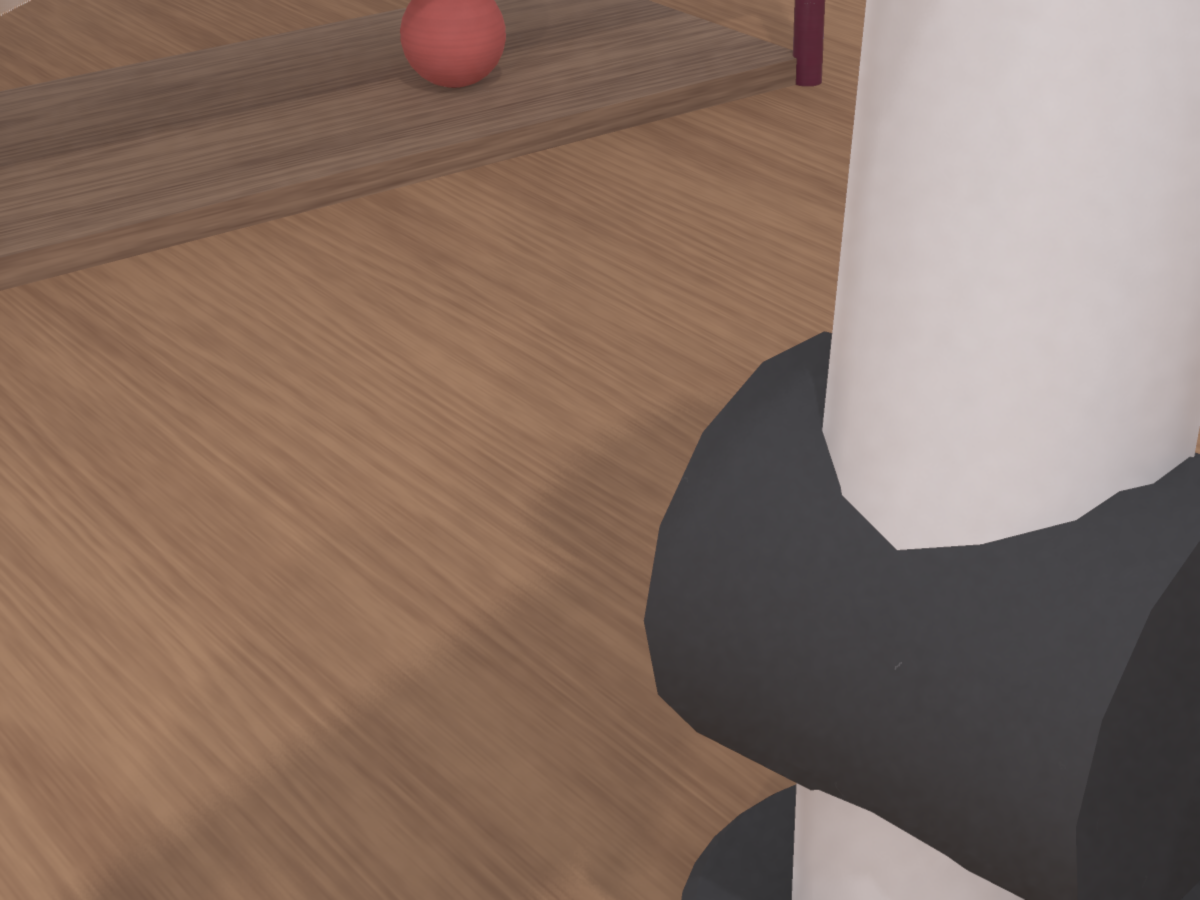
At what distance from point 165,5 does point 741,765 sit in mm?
876

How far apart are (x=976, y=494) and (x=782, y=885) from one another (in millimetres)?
145

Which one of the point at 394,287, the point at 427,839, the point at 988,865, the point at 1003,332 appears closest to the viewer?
the point at 1003,332

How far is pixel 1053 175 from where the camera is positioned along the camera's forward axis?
380mm

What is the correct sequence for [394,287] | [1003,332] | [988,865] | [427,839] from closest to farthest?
[1003,332] < [988,865] < [427,839] < [394,287]

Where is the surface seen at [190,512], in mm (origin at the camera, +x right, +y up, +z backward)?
(-147, -22, -749)

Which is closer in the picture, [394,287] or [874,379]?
[874,379]

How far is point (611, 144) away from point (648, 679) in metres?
0.497

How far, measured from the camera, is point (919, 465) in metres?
0.412

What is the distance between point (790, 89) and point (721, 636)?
0.768 m

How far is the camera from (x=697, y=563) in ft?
1.469

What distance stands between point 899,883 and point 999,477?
0.336 ft

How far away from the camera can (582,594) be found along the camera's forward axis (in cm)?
69.7

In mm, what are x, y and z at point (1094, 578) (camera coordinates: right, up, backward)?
(94, -25, -397)

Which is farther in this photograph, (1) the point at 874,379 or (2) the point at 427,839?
(2) the point at 427,839

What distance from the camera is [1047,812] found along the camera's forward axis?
1.306 ft

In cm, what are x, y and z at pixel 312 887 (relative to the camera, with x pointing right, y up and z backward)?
(-7.8, -11.9, -56.5)

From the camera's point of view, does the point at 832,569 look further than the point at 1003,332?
Yes

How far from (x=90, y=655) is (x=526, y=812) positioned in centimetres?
16.5

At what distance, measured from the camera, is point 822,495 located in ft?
1.423

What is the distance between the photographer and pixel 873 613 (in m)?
0.419

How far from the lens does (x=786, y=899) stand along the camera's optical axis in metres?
0.505

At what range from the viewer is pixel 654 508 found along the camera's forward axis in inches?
29.45
